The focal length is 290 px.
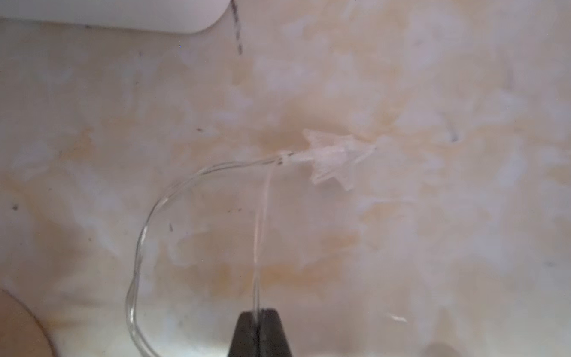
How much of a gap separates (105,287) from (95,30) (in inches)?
4.14

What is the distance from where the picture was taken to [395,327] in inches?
4.58

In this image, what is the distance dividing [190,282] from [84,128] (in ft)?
0.256

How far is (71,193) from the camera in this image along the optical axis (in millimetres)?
117

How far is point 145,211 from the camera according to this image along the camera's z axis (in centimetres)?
11.7

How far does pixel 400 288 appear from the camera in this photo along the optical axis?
0.383 ft

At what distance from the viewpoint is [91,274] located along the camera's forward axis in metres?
0.116

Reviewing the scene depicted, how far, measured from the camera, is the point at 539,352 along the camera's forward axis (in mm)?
116

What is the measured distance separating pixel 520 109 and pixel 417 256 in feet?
0.213

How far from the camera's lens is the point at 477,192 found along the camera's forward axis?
11.8 cm

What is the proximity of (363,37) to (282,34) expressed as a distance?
0.033m

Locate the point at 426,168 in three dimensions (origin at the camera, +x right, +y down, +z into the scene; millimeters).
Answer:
(53, -4, 118)

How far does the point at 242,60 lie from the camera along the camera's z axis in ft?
0.390

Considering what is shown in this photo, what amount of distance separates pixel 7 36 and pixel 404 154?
18.2cm

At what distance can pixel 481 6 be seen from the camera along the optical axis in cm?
12.0

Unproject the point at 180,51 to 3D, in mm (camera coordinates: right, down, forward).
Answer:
(-46, -51, 119)

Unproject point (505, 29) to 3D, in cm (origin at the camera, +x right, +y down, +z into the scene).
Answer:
(8.4, -5.4, 12.0)

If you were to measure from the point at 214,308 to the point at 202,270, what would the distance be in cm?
1.5
